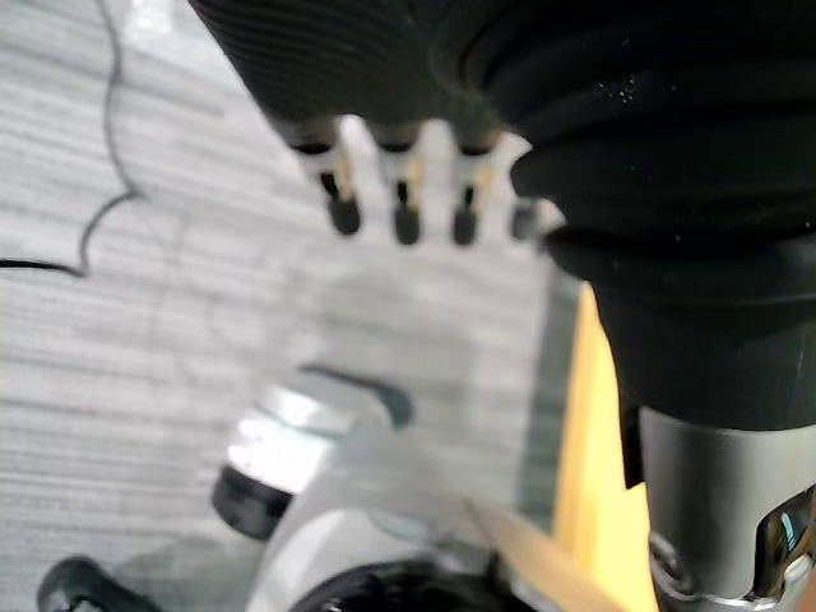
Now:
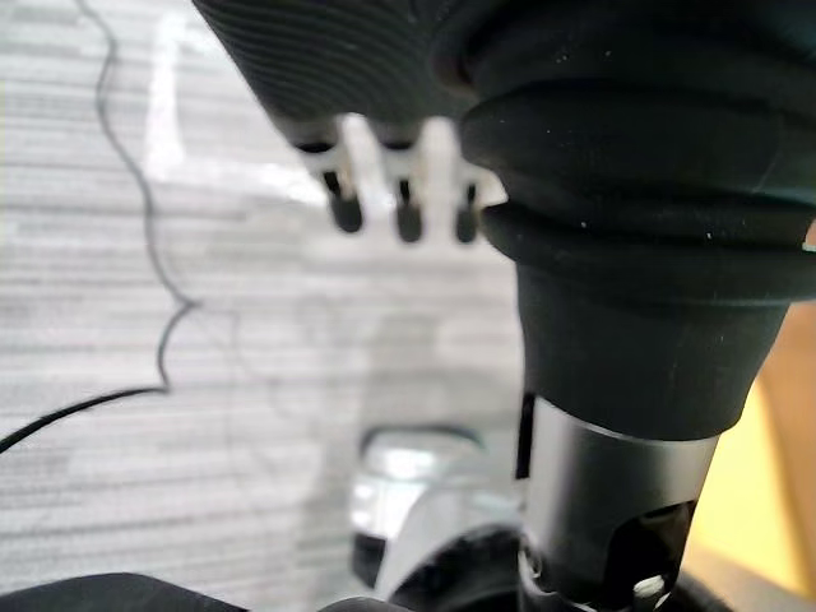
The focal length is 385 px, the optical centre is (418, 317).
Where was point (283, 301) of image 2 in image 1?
[244, 215]
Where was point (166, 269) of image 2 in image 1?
[122, 147]
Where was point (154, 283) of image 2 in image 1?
[105, 159]
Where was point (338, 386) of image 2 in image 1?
[282, 318]
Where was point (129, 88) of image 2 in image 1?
out of view
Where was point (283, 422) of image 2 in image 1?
[215, 339]
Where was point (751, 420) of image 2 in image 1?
hidden
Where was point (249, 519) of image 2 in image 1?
[157, 426]
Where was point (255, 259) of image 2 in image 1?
[223, 163]
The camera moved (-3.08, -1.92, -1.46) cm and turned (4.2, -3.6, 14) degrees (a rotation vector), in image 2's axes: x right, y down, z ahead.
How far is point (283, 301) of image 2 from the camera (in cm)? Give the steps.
Match in image 1: (244, 215)
Lens distortion: small
Corrected for the turn = (244, 215) rotated by (-4.2, 3.6, -14) degrees = (259, 287)
Parallax in x = 259 - 283 = -24 px
Pixels from centre = 259 - 418 = -159 px
Depth = (focal length * move right - pixels from centre * move ahead) / parallax = (385 * (-3.08) - (-159) * (-1.46)) / (-24) = (-1185.8 - 232.14) / (-24) = -1417.94 / (-24) = 59.1 cm
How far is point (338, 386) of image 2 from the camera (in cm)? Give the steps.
Match in image 1: (282, 318)
Lens distortion: small
Corrected for the turn = (282, 318) rotated by (-4.2, 3.6, -14) degrees = (315, 375)
Parallax in x = 315 - 338 = -23 px
Pixels from centre = 315 - 418 = -103 px
Depth = (focal length * move right - pixels from centre * move ahead) / parallax = (385 * (-3.08) - (-103) * (-1.46)) / (-23) = (-1185.8 - 150.38) / (-23) = -1336.18 / (-23) = 58.1 cm
